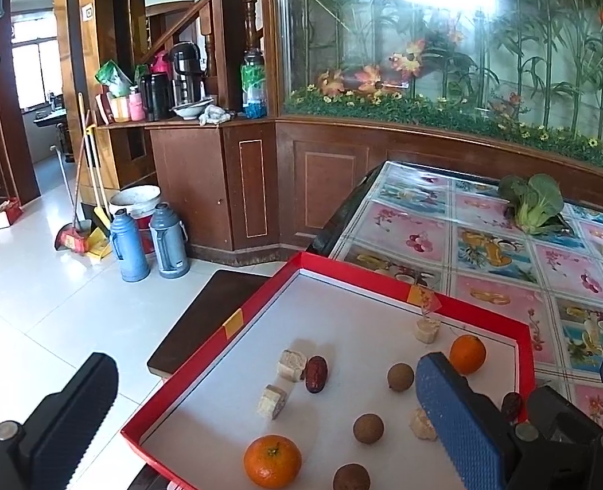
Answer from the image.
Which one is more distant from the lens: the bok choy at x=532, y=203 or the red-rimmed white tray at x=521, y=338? bok choy
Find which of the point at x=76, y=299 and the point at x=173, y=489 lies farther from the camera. point at x=76, y=299
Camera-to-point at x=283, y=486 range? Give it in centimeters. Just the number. 17.5
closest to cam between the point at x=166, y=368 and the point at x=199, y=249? point at x=166, y=368
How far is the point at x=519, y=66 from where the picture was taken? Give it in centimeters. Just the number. 110.8
